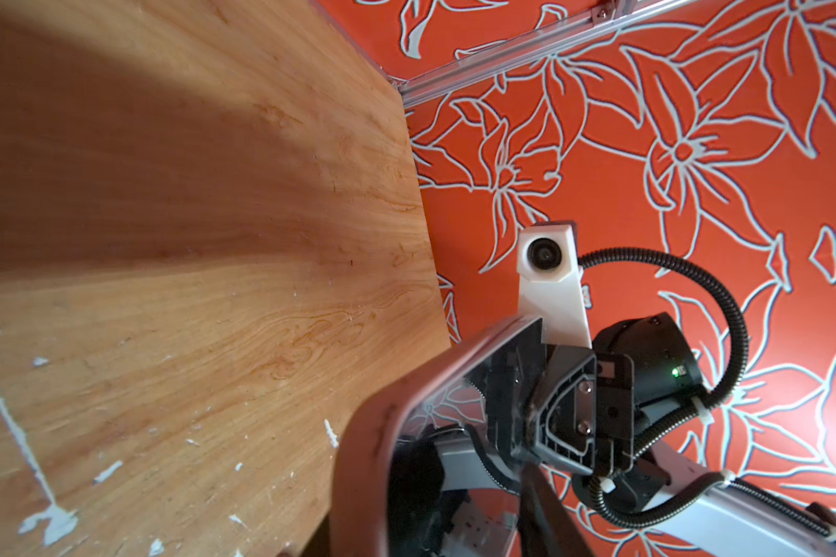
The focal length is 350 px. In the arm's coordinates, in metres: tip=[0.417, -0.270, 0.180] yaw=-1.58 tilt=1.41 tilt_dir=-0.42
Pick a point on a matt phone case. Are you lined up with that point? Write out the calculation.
Matt phone case: at (361, 469)
Spot straight below the gripper: (60, 521)
Gap right in the image ≈ -0.035 m (measured in the arm's xy plane; from this camera angle, the point appears right of the landing spot)
Gap up in the image ≈ -0.003 m
Image right, in the arm's axes = (cos(yaw), sin(yaw)) = (cos(-1.58), sin(-1.58)) = (-0.009, -1.000)
Image up, in the arm's axes = (-sin(yaw), cos(yaw)) = (1.000, -0.009)
Move = gap right × image right + gap up × image up = -0.035 × (-0.009, -1.000) + (-0.003) × (1.000, -0.009) = (-0.003, 0.035) m
Goal = tip + move = (0.417, -0.270) + (-0.003, 0.035) = (0.414, -0.235) m
Distance to move = √((-0.003)² + 0.035²) = 0.035 m
Lined up (within 0.02 m)? 0.035 ≥ 0.02, so no
